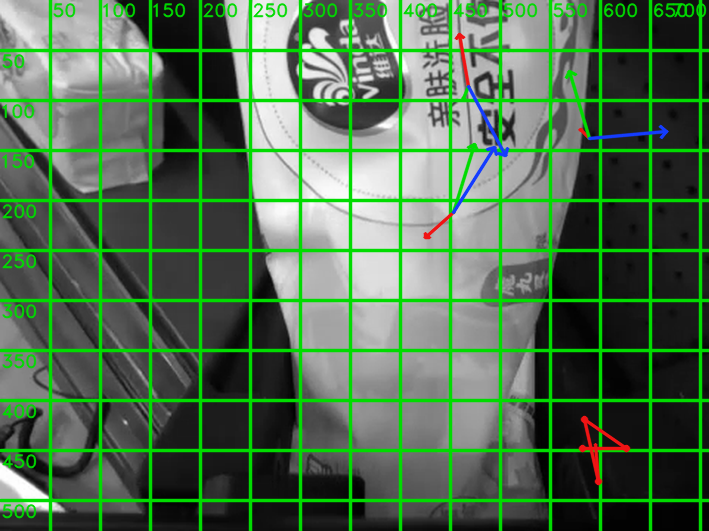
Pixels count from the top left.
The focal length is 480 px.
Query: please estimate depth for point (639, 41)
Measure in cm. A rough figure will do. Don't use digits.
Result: Thirty-two centimetres.
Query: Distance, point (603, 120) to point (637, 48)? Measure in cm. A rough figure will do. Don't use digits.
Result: Five centimetres.
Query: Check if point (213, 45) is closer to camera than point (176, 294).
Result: No.
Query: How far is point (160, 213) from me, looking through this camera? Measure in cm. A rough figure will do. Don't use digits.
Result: Thirty-seven centimetres.
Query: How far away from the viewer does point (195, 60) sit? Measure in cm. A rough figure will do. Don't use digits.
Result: Forty-five centimetres.
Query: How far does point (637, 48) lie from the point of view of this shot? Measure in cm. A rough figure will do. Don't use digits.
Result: Thirty-two centimetres.
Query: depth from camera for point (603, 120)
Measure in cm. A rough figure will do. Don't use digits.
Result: Thirty-six centimetres.
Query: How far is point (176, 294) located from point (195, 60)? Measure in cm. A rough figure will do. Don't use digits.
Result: Twenty-three centimetres.
